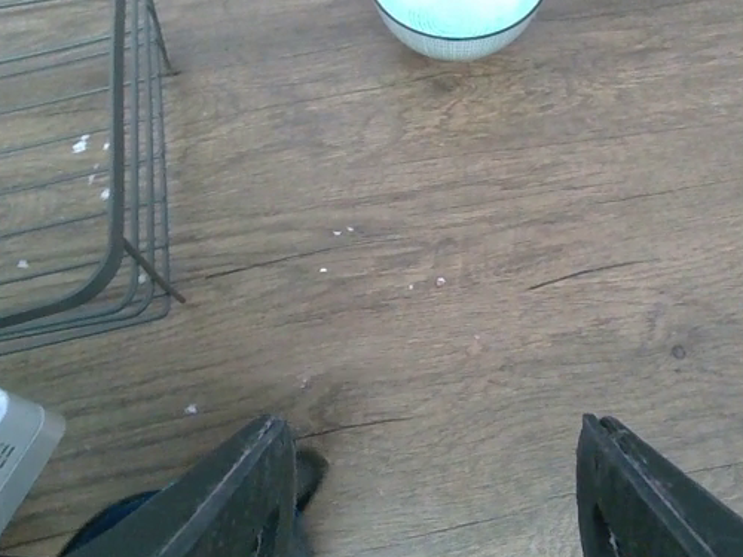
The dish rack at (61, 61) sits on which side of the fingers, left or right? left
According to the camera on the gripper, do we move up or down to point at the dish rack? up
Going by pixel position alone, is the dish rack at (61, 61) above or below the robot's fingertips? above
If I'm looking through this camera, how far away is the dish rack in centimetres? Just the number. 40.8
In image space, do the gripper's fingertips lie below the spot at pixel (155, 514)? no
